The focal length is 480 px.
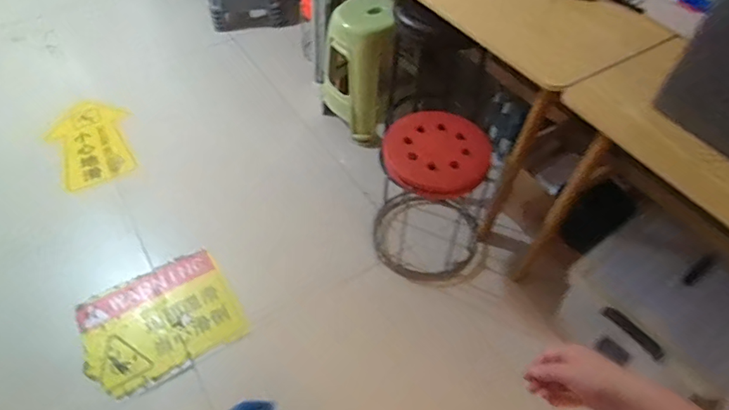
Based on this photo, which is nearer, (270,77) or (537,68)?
(537,68)

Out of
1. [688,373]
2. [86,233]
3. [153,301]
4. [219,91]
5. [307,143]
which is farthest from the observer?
[219,91]

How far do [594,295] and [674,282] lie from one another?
19.7 cm

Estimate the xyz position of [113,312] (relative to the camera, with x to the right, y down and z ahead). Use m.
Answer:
(-0.826, 0.354, 1.587)

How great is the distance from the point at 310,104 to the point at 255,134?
0.307m

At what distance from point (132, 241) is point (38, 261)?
32.9 centimetres

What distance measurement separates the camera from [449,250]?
1.771 meters

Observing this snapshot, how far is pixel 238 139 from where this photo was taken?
7.038 ft

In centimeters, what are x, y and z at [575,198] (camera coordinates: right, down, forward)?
(67.6, -1.9, 154.0)

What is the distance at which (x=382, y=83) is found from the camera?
1908 mm

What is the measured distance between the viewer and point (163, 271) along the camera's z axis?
1708 millimetres

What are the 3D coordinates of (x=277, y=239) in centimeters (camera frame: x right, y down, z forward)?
(-32.7, 13.1, 182.1)

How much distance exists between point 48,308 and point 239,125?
1.046 metres

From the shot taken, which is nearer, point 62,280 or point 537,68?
point 537,68

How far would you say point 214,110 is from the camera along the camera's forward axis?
2309 mm

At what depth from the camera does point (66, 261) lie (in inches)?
69.28

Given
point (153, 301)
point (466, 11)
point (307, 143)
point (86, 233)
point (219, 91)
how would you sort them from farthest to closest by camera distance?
point (219, 91), point (307, 143), point (86, 233), point (153, 301), point (466, 11)

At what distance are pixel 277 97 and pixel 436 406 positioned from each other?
1.556 m

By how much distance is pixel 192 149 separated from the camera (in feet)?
6.883

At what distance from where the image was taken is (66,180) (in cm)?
201.6

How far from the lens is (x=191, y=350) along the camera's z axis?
1523mm

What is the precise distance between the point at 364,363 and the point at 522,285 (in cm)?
60.1

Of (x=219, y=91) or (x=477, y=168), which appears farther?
(x=219, y=91)
